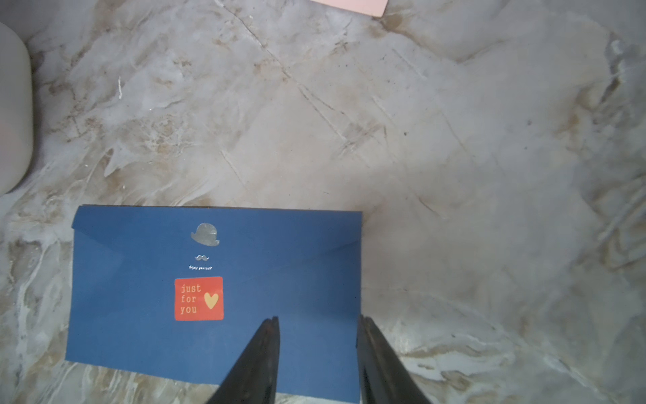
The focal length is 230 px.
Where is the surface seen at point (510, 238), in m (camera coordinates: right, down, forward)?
(0.113, 0.021, 0.133)

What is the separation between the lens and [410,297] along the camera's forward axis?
0.453 ft

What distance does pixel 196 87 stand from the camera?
0.172 m

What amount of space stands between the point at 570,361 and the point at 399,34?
0.677ft

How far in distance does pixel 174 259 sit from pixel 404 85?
19.5cm

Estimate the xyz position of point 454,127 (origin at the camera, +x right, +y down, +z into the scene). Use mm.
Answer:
(86, -43, 142)

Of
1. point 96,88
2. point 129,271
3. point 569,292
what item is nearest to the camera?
point 569,292

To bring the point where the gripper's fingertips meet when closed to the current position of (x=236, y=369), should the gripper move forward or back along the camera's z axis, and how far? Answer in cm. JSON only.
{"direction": "back", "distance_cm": 2.9}

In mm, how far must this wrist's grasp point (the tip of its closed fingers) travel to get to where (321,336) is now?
56

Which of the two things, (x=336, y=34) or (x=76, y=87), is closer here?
(x=336, y=34)

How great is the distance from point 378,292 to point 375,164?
2.97 inches

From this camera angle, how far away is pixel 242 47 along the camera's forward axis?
16.9 centimetres

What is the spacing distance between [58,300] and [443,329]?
0.279 m

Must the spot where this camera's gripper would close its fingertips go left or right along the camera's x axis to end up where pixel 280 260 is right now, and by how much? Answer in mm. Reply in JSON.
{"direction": "left", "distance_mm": 26}

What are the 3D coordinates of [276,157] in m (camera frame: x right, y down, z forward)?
(-0.030, -0.028, 0.158)

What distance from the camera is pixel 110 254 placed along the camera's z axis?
0.555 feet

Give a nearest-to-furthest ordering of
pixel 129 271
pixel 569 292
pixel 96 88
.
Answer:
pixel 569 292, pixel 129 271, pixel 96 88

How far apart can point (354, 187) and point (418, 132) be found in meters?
0.052

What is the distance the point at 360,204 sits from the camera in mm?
147

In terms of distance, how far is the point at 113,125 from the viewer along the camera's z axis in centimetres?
18.0

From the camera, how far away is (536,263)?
0.130 m

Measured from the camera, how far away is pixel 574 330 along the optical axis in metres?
0.125

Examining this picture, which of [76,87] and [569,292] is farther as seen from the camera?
[76,87]

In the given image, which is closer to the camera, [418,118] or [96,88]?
[418,118]

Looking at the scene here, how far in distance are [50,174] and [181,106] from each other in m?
0.126

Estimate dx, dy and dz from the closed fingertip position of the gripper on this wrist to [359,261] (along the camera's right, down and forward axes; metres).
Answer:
(0.026, -0.015, 0.048)

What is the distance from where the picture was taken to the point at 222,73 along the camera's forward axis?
17.0cm
